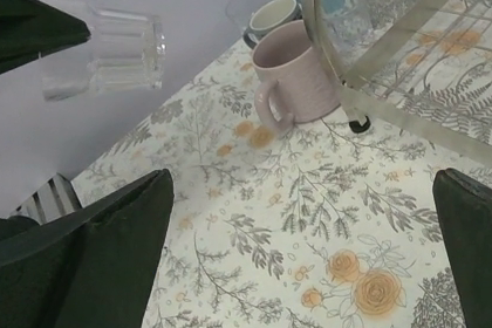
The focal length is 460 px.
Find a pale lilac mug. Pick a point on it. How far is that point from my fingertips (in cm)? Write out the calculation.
Where the fingertips would meet: pixel (304, 179), depth ~ 14.9 cm
Pale lilac mug: pixel (295, 84), depth ~ 51.5 cm
Forward = object depth - fingertip depth = 51.5 - 14.9 = 36.6 cm
Right of the fingertips ~ -1.1 cm
Down from the fingertips ~ -6.1 cm
Distance = sqrt(forward**2 + right**2 + down**2) = sqrt(36.6**2 + (-1.1)**2 + (-6.1)**2) = 37.1 cm
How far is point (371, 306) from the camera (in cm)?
36.5
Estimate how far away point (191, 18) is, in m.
0.772
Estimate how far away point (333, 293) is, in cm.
38.7
